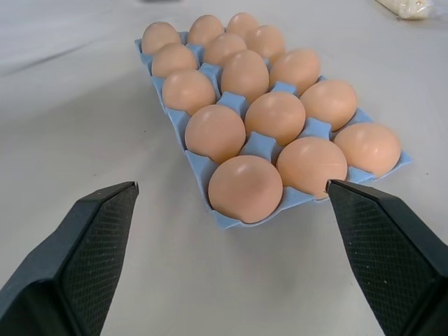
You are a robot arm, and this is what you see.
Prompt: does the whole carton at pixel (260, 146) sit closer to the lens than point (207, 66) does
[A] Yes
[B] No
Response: A

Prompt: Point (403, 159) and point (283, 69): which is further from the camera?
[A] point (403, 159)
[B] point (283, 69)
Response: B

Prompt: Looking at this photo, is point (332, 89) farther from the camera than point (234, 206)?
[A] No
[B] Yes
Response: B

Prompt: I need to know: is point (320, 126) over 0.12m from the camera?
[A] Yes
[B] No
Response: A

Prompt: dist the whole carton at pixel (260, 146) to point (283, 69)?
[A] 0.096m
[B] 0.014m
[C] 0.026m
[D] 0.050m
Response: A

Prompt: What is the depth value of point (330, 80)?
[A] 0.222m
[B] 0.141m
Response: A

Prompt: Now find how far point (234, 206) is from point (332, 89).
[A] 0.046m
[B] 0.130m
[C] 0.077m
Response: B

